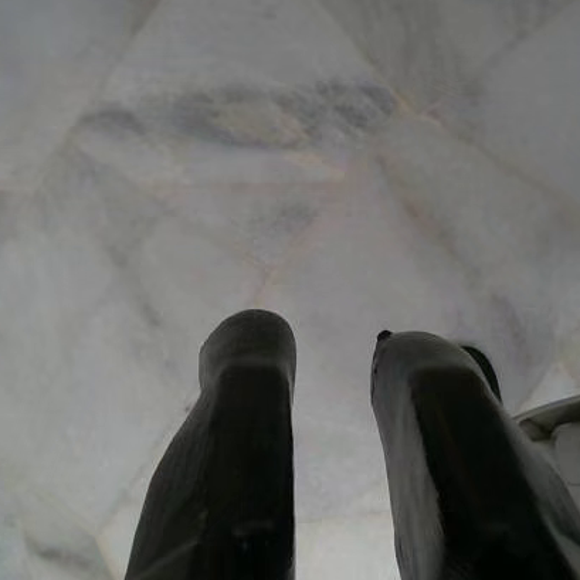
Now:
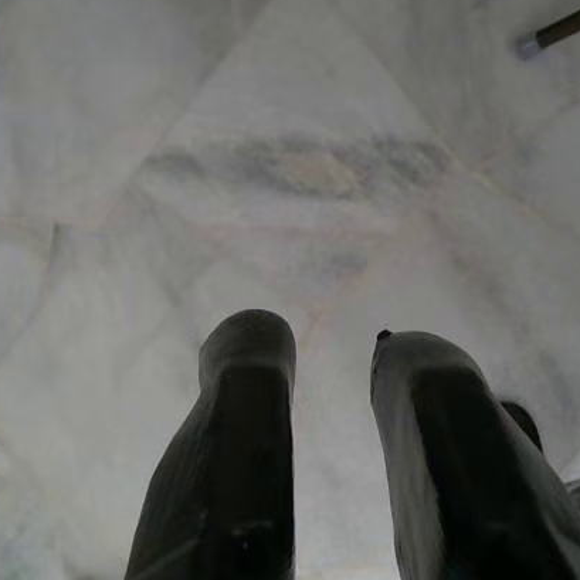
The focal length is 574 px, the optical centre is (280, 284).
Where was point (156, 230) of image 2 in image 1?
[96, 192]
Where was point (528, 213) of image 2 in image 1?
[477, 154]
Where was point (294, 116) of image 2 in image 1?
[233, 64]
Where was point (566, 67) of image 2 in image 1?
[511, 0]
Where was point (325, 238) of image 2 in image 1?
[272, 191]
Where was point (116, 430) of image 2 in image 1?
[70, 401]
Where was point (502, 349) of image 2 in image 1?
[456, 294]
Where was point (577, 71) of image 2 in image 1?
[523, 5]
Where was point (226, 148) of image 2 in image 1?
[164, 101]
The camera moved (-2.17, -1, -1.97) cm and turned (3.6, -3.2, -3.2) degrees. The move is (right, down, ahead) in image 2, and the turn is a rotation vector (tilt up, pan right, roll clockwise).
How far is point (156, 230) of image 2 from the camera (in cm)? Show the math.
In image 1: (96, 192)
Lens distortion: small
Without the rotation = (96, 192) rotated by (-3.6, 3.2, 3.2) degrees = (136, 221)
Disparity in x = 136 − 156 = -20 px
Pixels from centre = 136 − 280 = -144 px
Depth = (focal length × move right − pixels from centre × move ahead) ÷ disparity = (574 × (-2.17) − (-144) × (-1.97)) ÷ (-20) = (-1245.58 − 283.68) ÷ (-20) = -1529.26 ÷ (-20) = 76.5 cm
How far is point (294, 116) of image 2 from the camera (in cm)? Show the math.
In image 1: (233, 64)
Lens distortion: small
Without the rotation = (233, 64) rotated by (-3.6, 3.2, 3.2) degrees = (277, 104)
Disparity in x = 277 − 294 = -17 px
Pixels from centre = 277 − 280 = -3 px
Depth = (focal length × move right − pixels from centre × move ahead) ÷ disparity = (574 × (-2.17) − (-3) × (-1.97)) ÷ (-17) = (-1245.58 − 5.91) ÷ (-17) = -1251.49 ÷ (-17) = 73.6 cm
